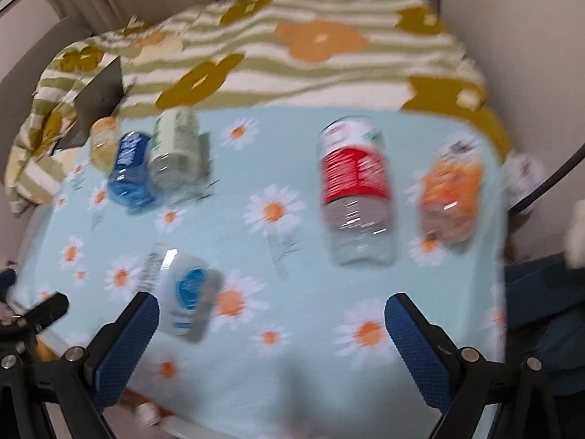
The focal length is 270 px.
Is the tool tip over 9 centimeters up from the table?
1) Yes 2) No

1

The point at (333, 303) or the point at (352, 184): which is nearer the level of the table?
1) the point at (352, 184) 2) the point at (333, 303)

2

